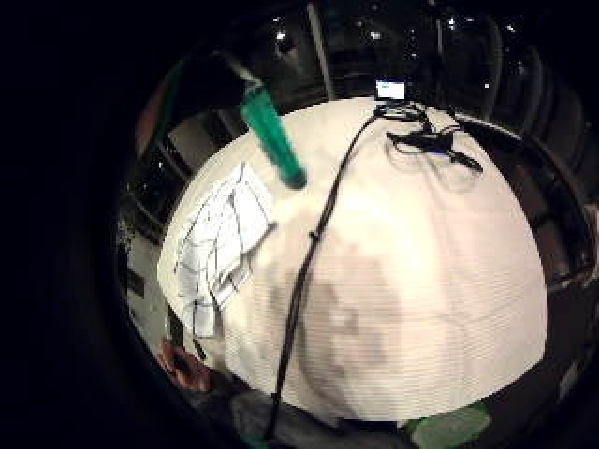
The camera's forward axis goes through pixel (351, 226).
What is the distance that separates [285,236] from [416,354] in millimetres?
209

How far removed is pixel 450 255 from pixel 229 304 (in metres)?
0.300

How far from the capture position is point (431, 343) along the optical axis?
4.18 inches

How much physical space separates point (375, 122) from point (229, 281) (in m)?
0.453

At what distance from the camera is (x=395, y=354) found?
0.354 feet

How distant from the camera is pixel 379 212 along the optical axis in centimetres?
19.3

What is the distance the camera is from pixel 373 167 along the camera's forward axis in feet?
0.786

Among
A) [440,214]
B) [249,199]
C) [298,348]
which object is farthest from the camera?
[249,199]

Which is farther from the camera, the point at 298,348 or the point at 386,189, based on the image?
the point at 386,189

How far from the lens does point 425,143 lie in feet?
0.781

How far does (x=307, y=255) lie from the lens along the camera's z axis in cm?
16.5

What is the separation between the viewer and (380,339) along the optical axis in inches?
4.68

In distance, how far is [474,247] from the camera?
0.477 ft

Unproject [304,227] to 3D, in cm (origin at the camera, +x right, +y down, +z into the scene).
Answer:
(-6.3, 0.1, 20.0)

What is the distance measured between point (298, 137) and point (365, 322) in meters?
0.429

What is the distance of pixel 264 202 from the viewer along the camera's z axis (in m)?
0.236

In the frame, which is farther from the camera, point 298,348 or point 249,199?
point 249,199

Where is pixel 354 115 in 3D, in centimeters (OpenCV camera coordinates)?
(1.0, -32.9, 37.5)

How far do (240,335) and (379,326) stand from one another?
0.592ft

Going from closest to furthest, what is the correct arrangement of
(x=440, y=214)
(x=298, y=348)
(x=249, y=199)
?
(x=298, y=348)
(x=440, y=214)
(x=249, y=199)

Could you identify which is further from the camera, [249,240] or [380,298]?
[249,240]

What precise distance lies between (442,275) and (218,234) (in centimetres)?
36.1

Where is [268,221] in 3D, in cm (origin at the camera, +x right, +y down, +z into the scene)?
(-12.2, -0.7, 20.6)
